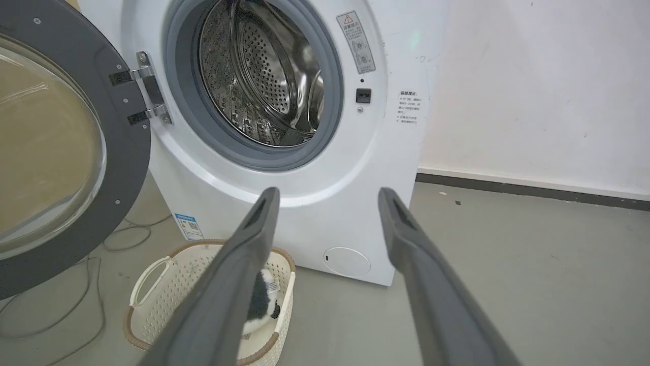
1. I'd like the distance from the camera to the spot at (589, 253). (in m)
The camera sees the spot at (589, 253) at a depth of 0.688 metres.
2. Distance of the spot at (501, 211) relative to the spot at (310, 76) (m)?
Between the spot at (310, 76) and the spot at (501, 211), the distance is 0.787 metres.
3. Compare the depth of the spot at (195, 84) and the spot at (414, 102); which is closer to the camera?
Comparing how far the spot at (195, 84) and the spot at (414, 102) are from the camera, the nearer is the spot at (414, 102).
4. how far away is the spot at (310, 76) from the camera in this shot
(in m)
The distance from the camera to the spot at (310, 76) is 0.763 metres.
5. Which one's nearer, the spot at (227, 272) or the spot at (271, 130)?
Between the spot at (227, 272) and the spot at (271, 130), the one closer to the camera is the spot at (227, 272).
6. How far is the spot at (501, 211) from where the picture was taken (m)?
In this image, the depth of the spot at (501, 211) is roughly 0.852 metres.
